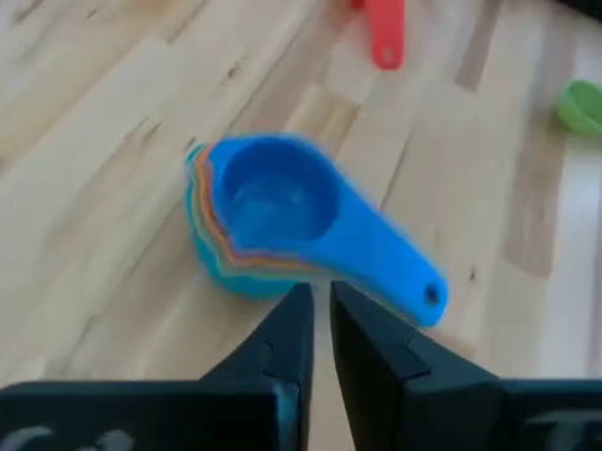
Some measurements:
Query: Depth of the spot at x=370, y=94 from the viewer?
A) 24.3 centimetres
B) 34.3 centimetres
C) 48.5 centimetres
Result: B)
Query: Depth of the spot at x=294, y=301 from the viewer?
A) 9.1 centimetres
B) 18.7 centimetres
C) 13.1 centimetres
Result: A)
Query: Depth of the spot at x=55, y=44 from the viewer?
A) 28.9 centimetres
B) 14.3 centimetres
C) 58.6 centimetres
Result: A)
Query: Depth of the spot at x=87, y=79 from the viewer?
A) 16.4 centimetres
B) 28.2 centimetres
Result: B)
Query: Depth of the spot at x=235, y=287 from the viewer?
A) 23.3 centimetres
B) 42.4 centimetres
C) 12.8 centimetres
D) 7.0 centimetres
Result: A)
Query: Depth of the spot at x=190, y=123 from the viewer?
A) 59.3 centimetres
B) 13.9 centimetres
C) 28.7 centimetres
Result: C)
